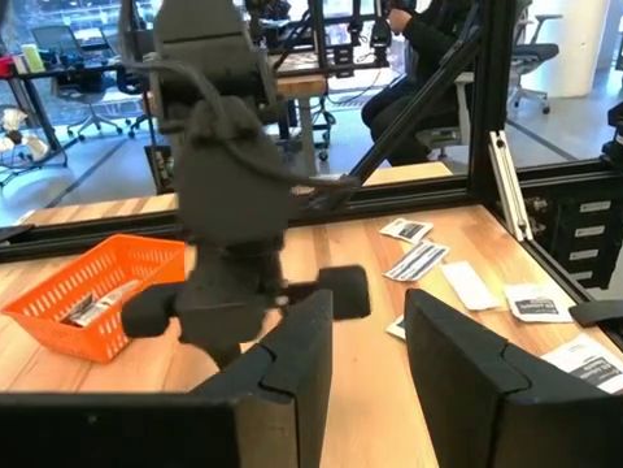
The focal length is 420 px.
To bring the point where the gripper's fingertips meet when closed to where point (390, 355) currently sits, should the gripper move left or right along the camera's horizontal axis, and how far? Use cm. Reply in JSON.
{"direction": "right", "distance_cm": 5.8}

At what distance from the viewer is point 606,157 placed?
0.648 metres

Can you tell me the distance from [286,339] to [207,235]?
0.556ft

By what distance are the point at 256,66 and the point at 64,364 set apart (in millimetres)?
361

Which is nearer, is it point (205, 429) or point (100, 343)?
point (205, 429)

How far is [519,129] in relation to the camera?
10.806 feet

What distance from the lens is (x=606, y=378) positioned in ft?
1.072

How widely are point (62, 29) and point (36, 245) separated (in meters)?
4.296

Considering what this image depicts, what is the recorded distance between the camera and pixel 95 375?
1.354 ft

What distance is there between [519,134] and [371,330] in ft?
10.758

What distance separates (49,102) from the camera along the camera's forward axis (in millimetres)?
4272

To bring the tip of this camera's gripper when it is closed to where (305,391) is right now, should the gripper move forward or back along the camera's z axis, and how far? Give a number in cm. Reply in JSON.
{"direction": "back", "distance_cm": 4.4}

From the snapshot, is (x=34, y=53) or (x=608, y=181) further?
(x=34, y=53)

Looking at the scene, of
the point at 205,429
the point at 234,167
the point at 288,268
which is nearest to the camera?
the point at 205,429

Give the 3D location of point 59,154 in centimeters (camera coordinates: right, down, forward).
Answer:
(-231.7, -73.4, 396.7)

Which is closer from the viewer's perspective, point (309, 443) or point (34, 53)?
point (309, 443)

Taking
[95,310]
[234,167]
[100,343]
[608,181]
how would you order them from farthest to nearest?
[608,181] > [95,310] > [100,343] > [234,167]

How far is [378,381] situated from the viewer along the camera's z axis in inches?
14.24

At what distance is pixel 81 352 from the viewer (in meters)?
0.424

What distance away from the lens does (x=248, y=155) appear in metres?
0.235

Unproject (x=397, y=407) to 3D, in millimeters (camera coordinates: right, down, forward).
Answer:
(71, 141, 337)

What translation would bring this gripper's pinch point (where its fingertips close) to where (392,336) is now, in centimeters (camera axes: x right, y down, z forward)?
(6.5, 8.0, 30.0)

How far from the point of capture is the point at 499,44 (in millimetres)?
516

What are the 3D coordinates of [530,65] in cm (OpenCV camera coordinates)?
(184.0, -141.3, 342.9)

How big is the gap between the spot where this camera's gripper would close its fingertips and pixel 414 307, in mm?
17

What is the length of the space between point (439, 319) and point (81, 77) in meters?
4.783

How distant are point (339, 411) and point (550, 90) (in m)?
4.468
